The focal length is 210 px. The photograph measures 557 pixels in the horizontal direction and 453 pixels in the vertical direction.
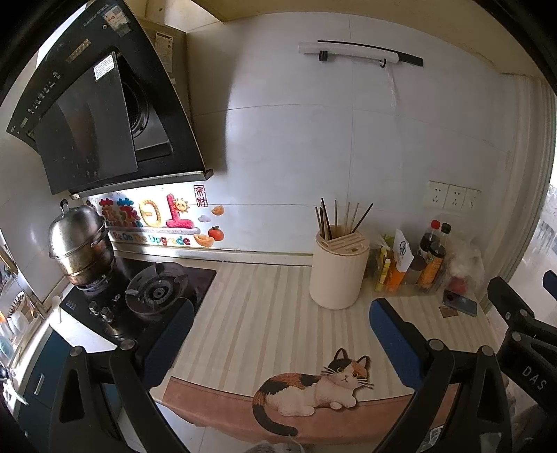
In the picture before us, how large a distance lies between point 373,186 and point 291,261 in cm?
34.9

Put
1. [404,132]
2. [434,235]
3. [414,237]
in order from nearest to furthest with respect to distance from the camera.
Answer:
1. [404,132]
2. [434,235]
3. [414,237]

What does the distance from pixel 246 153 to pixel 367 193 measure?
0.346 metres

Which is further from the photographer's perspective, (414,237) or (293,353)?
(414,237)

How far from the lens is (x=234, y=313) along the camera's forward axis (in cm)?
55.0

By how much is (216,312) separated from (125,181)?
48.1 cm

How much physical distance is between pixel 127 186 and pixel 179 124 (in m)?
0.300

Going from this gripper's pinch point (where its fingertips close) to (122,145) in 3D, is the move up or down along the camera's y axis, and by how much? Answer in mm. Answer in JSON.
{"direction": "up", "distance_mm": 226}

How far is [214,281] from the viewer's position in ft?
2.143

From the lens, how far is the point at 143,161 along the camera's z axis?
0.467m

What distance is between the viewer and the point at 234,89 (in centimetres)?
43.4

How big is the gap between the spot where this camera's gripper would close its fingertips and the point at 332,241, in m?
0.386

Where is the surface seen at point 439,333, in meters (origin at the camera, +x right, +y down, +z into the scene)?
(0.441, 0.273, 0.430)

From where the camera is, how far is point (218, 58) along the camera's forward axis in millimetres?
384

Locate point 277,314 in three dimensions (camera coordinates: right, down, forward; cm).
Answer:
(-1.1, 21.2, 54.9)

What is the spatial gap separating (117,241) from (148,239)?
21.9 cm

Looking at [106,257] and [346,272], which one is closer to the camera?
[346,272]

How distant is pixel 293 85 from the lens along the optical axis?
420mm

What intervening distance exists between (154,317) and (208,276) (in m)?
0.234

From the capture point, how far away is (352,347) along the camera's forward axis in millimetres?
449

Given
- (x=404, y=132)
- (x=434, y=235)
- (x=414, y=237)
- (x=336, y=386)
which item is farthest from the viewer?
(x=414, y=237)

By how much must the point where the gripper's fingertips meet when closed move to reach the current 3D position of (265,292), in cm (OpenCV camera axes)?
(-4.9, 13.3, 48.5)

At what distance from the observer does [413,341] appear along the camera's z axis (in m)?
0.072

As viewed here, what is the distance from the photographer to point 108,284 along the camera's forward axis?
0.573m

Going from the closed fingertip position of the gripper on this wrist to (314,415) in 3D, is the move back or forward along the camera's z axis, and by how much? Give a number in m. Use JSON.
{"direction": "forward", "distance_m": 0.184}

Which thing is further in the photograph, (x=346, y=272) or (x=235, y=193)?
(x=235, y=193)

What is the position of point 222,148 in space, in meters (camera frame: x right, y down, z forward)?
(-0.160, -0.232, 0.526)
